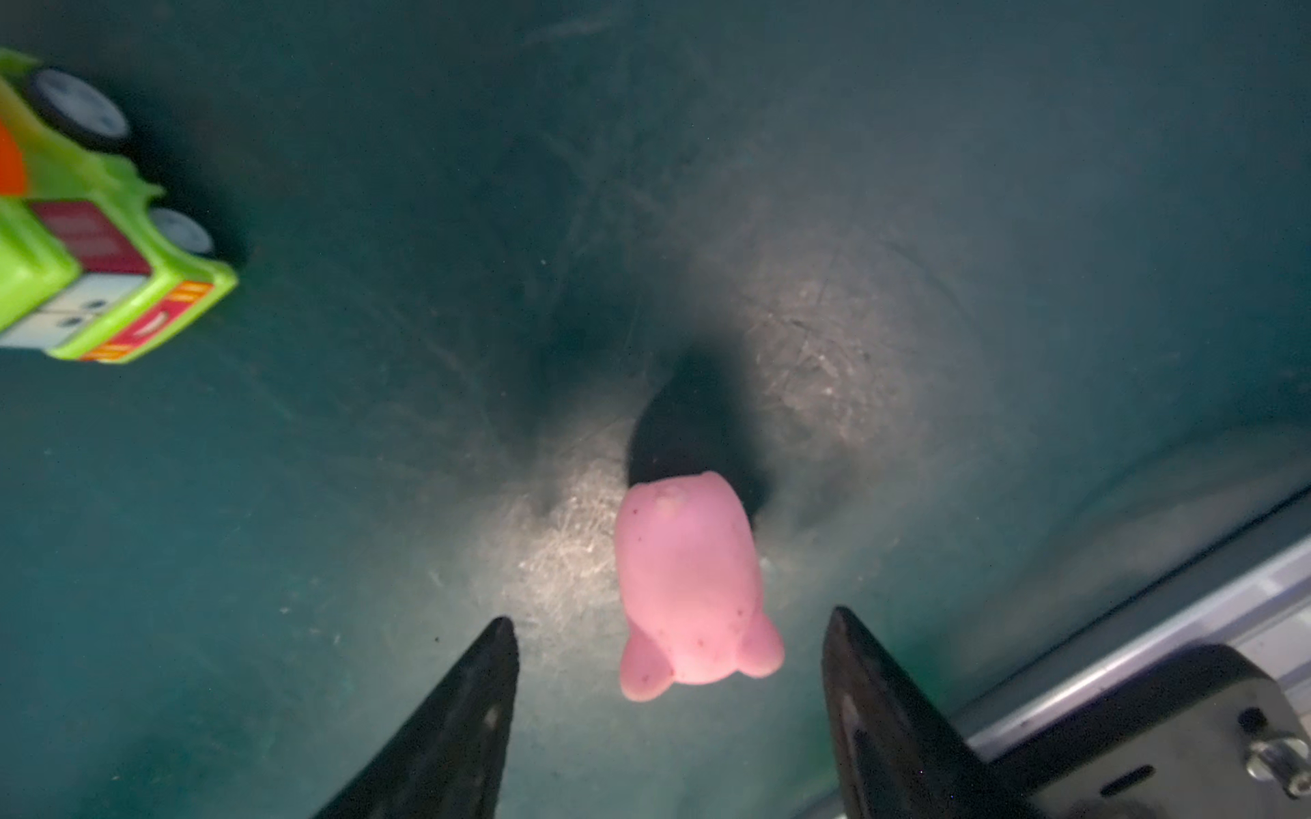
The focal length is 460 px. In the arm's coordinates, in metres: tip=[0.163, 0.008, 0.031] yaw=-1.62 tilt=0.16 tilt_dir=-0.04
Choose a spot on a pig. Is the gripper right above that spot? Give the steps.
Pig: at (703, 633)
Spot straight below the gripper: (653, 637)
Error right in the image ≈ 0.009 m
Error up in the image ≈ 0.007 m
Image right, in the arm's axes = (cos(yaw), sin(yaw)) = (cos(-1.62), sin(-1.62)) = (-0.049, -0.999)
Image up, in the arm's axes = (-sin(yaw), cos(yaw)) = (0.999, -0.049)
Move = error right × image right + error up × image up = 0.009 × (-0.049, -0.999) + 0.007 × (0.999, -0.049) = (0.007, -0.009) m
Goal = tip + move = (0.163, 0.008) + (0.007, -0.009) = (0.170, -0.001) m
Length of the move = √(0.007² + (-0.009)²) = 0.011 m
Lined up (within 0.02 m)? 0.011 < 0.02, so yes
